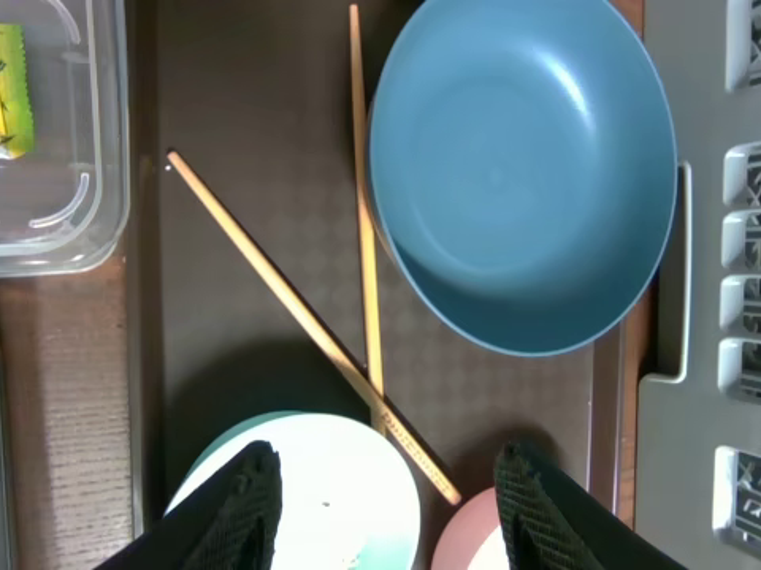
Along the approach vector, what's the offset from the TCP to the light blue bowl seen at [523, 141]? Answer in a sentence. Depth-wise, along the approach, the light blue bowl seen at [523, 141] lies in front of the fingers by 255 millimetres.
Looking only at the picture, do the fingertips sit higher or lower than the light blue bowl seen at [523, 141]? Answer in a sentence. In the picture, the fingertips appear lower than the light blue bowl seen at [523, 141].
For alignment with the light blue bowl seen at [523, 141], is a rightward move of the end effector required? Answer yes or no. Yes.
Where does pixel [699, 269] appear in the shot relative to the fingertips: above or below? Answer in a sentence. Pixel [699, 269] appears above the fingertips in the shot.
